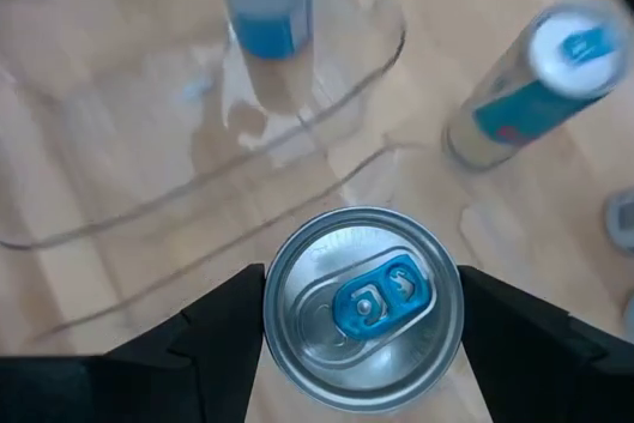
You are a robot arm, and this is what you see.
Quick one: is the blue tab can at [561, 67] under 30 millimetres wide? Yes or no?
No

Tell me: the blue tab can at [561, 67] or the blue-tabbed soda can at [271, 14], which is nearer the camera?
The blue tab can

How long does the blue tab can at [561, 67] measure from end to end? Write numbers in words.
One hundred thirty-five millimetres

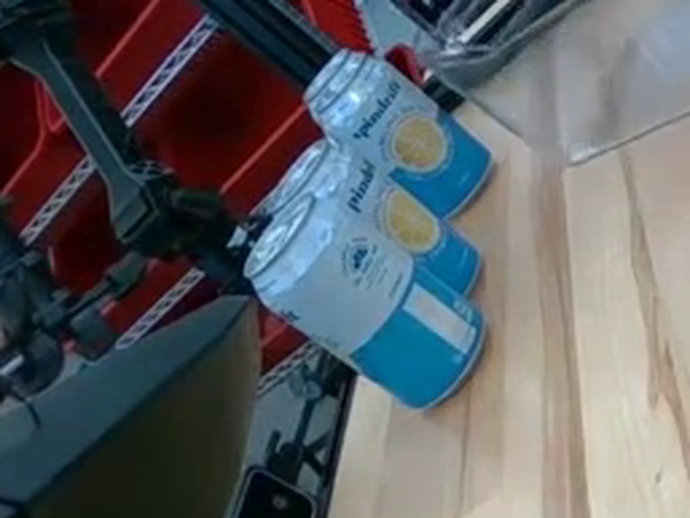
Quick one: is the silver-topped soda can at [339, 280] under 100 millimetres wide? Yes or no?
Yes

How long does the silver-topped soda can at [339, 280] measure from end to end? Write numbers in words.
One hundred twenty-six millimetres

